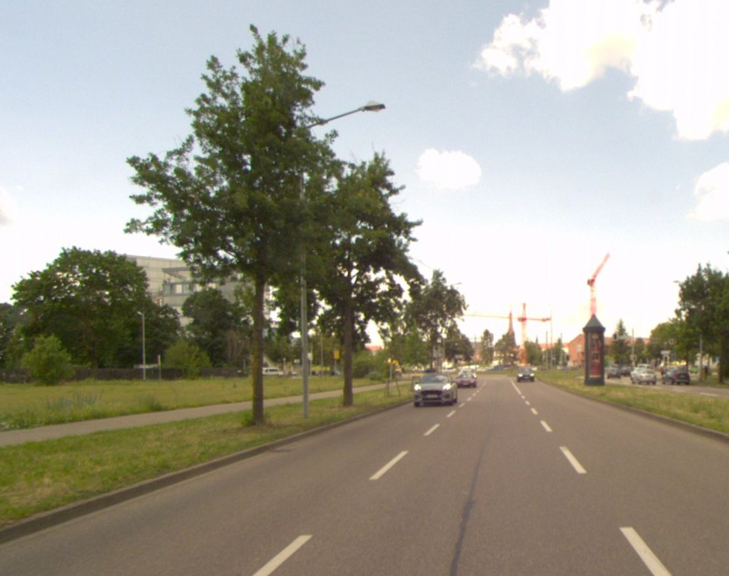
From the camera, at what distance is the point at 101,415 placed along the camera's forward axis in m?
21.1

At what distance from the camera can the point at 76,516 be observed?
7579 mm

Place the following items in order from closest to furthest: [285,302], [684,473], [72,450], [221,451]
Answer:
[684,473]
[221,451]
[72,450]
[285,302]

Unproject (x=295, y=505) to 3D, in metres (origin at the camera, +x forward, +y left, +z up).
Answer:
(7.72, 0.81, -2.81)

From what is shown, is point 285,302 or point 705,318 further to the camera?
point 705,318

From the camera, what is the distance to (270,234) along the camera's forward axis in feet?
56.9

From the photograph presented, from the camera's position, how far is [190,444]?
47.6ft

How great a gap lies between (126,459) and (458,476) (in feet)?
22.9

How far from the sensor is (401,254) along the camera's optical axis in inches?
988

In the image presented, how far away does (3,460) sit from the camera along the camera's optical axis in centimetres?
1260

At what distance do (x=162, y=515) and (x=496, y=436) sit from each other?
848cm

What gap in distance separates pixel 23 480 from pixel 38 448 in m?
3.91

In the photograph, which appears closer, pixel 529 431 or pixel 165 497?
pixel 165 497

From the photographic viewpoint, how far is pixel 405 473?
31.5 feet

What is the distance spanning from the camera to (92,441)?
1521cm

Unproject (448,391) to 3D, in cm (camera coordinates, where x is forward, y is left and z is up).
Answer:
(2636, -395, -464)

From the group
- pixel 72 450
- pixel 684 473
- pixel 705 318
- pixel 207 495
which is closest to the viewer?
pixel 684 473

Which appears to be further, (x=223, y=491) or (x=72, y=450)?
(x=72, y=450)

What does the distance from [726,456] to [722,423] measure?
3.60 meters

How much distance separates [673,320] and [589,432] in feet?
173

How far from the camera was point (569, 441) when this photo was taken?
1236 cm

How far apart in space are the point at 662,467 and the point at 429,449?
5.21 m

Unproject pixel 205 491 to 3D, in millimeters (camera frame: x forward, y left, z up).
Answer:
(9280, 2248, -3055)
